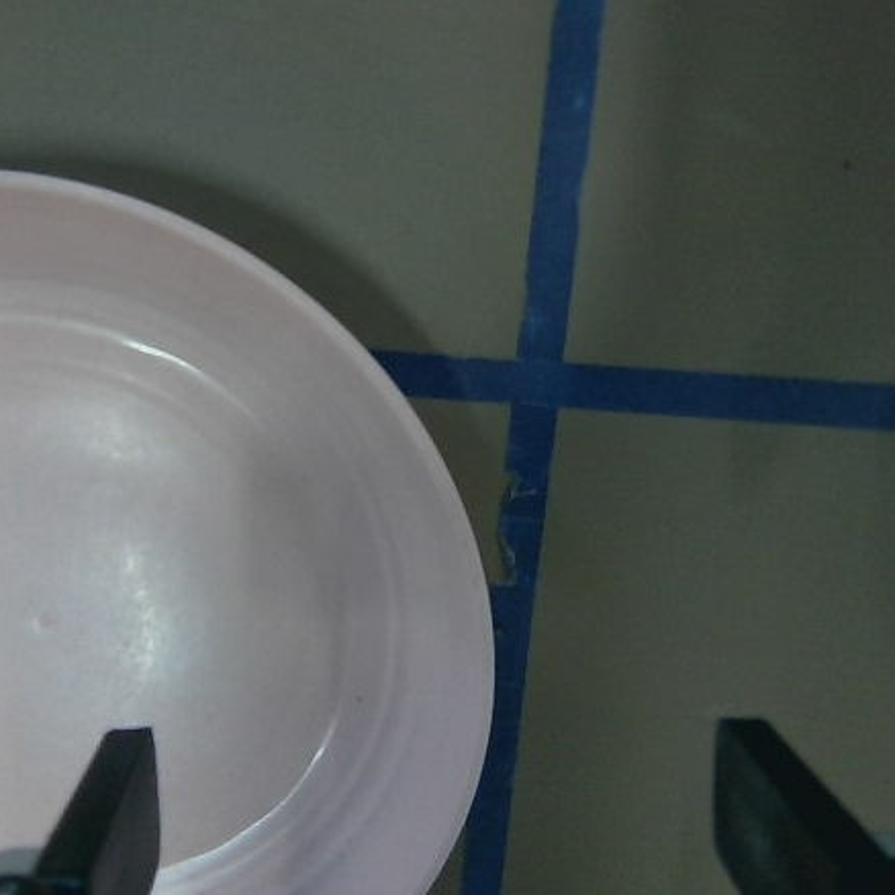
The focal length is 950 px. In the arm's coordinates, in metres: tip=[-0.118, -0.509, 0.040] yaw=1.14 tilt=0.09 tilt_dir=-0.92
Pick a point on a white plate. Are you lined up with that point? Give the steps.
White plate: at (54, 477)
Spot straight below the gripper: (424, 627)
Gap right in the image ≈ -0.081 m
Gap up in the image ≈ 0.034 m
Image right, in the arm's axes = (cos(yaw), sin(yaw)) = (cos(1.14), sin(1.14)) = (0.418, 0.909)
Image up, in the arm's axes = (-sin(yaw), cos(yaw)) = (-0.909, 0.418)
Move = gap right × image right + gap up × image up = -0.081 × (0.418, 0.909) + 0.034 × (-0.909, 0.418) = (-0.065, -0.059) m
Goal = tip + move = (-0.118, -0.509) + (-0.065, -0.059) = (-0.183, -0.568) m
Distance to move = √((-0.065)² + (-0.059)²) = 0.088 m
Lined up (within 0.02 m)? 0.088 ≥ 0.02, so no
